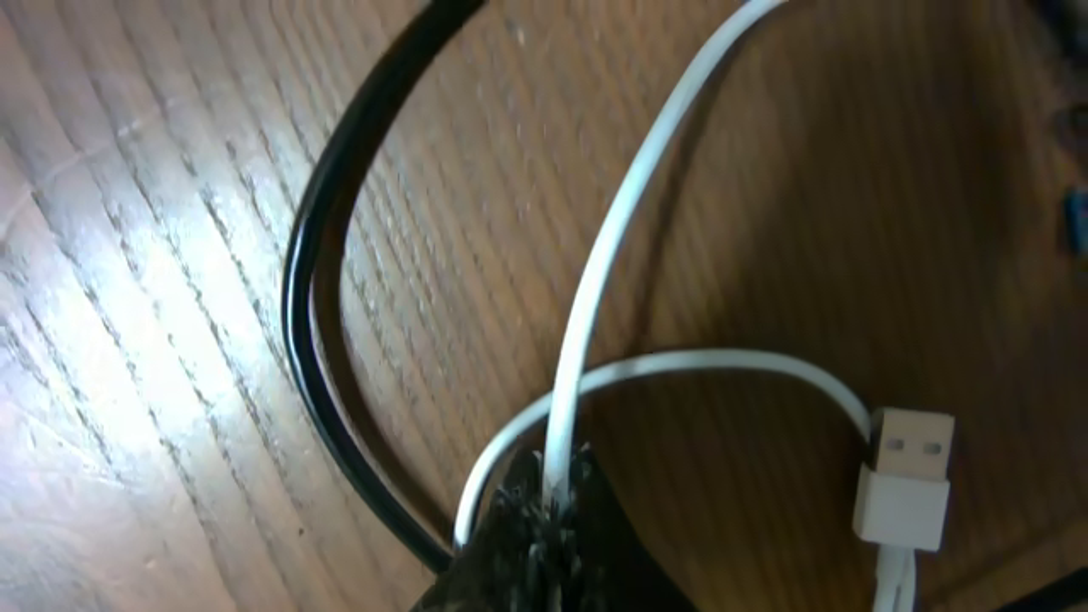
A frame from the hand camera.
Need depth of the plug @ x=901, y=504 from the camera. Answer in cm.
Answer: 11
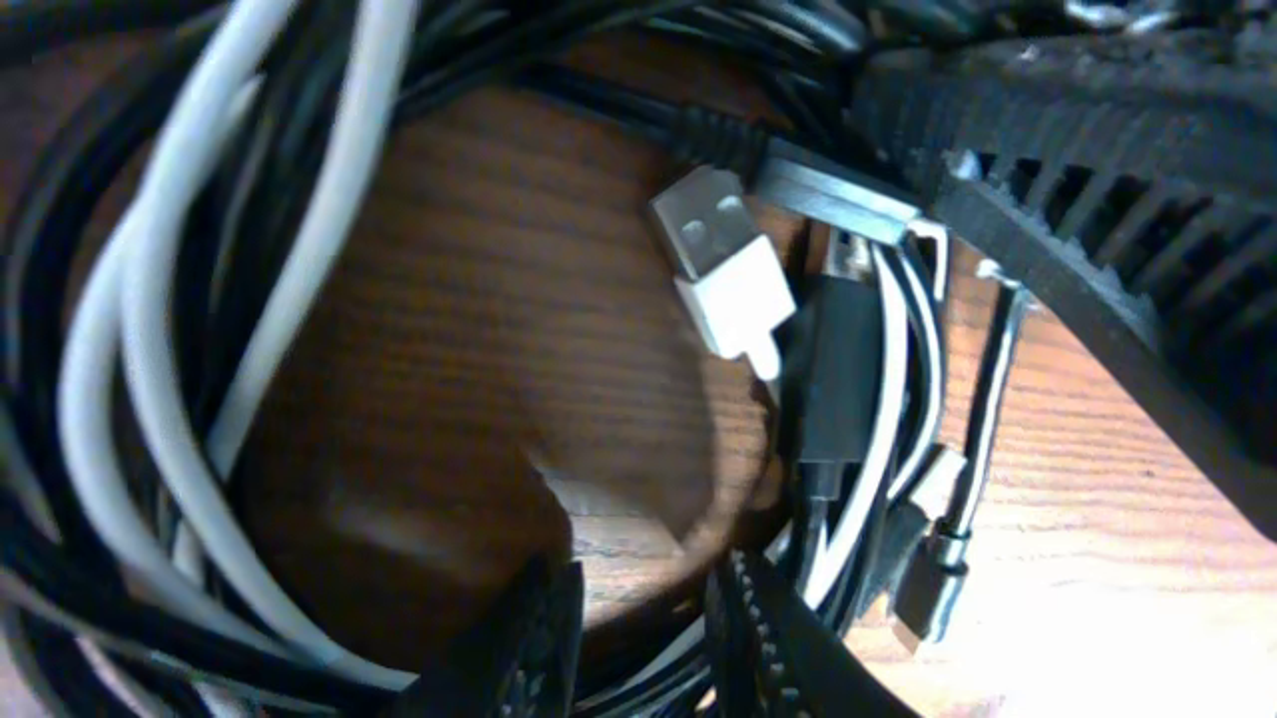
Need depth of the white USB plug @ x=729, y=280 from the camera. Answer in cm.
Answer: 9
